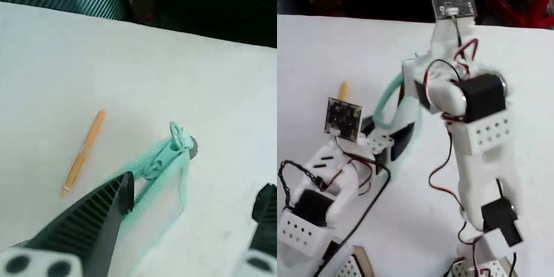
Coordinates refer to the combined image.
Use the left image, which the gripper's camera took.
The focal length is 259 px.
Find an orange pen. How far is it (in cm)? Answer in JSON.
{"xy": [83, 152], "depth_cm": 37.3}
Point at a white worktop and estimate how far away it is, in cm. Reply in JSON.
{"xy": [25, 69], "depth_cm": 44.0}
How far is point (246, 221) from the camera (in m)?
0.320
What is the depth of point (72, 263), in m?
0.073
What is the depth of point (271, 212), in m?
0.099
